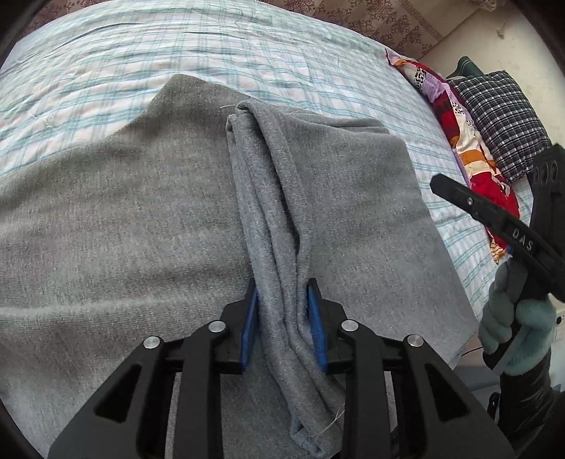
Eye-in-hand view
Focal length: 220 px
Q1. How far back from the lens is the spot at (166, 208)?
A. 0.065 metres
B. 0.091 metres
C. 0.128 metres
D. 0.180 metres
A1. C. 0.128 metres

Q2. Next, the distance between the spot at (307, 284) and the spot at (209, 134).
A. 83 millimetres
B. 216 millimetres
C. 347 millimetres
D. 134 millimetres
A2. D. 134 millimetres

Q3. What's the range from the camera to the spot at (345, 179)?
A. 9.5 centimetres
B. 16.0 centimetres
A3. B. 16.0 centimetres

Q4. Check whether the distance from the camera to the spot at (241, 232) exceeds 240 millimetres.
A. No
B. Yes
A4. A. No

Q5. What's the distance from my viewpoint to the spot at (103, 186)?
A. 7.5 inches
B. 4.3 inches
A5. B. 4.3 inches

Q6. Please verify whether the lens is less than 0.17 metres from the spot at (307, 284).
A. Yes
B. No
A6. A. Yes

